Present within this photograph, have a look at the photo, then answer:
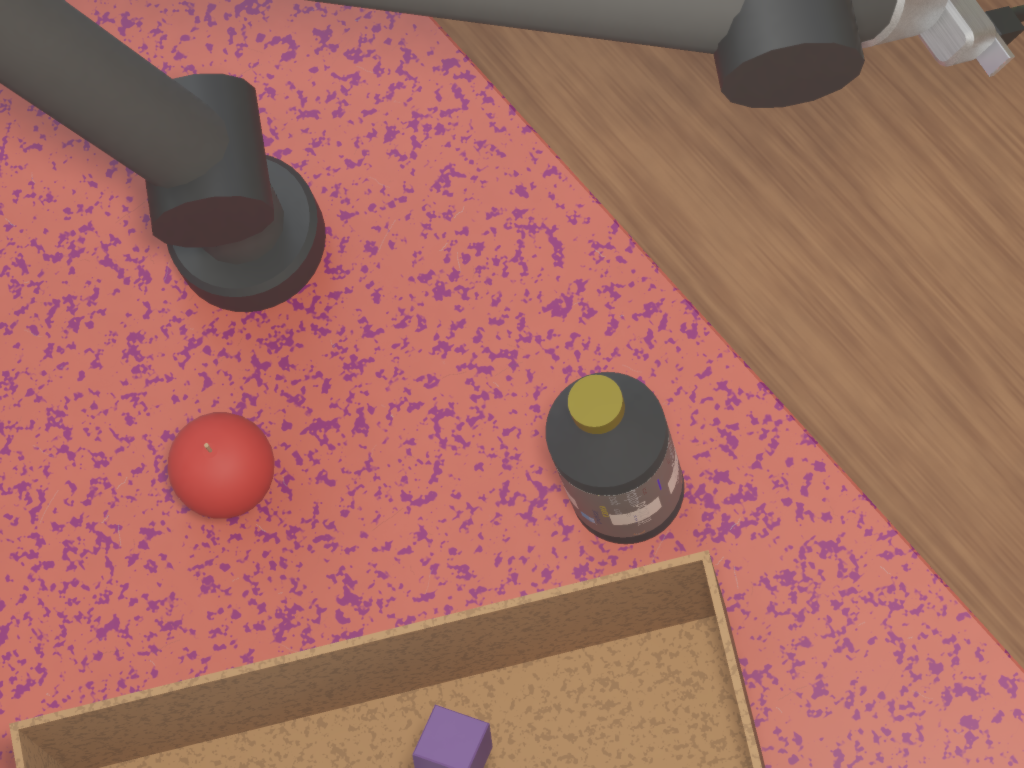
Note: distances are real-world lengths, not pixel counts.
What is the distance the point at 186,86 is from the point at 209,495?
240 mm

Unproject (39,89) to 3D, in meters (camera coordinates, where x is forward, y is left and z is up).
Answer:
(1.798, 0.248, 0.155)

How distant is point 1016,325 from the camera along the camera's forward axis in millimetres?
2733

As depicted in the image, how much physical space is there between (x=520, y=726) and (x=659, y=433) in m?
0.203

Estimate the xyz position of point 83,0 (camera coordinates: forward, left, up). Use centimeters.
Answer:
(217.5, 27.2, 24.4)

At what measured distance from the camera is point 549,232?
208.0cm

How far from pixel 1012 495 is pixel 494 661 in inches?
32.38

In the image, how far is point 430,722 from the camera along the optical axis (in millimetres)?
1877

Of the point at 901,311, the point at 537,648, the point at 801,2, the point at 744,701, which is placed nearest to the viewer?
the point at 801,2

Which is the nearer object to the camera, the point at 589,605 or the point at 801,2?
the point at 801,2

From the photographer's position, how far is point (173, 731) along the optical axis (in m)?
1.969

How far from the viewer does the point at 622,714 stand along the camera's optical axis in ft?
6.475

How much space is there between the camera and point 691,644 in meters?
1.981

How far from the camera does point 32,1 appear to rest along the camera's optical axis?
175.3 centimetres

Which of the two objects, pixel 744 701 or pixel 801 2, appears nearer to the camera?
pixel 801 2

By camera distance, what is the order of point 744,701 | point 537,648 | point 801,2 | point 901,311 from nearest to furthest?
point 801,2
point 744,701
point 537,648
point 901,311

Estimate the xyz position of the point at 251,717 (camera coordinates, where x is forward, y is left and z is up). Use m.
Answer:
(1.976, 0.151, -0.193)

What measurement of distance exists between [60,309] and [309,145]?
18.4 centimetres

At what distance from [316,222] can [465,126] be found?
11.6 centimetres

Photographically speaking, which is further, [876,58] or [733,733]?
[876,58]

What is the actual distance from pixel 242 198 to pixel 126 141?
0.094m

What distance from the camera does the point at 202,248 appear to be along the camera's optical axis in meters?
2.069

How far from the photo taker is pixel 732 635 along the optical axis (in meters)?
1.965
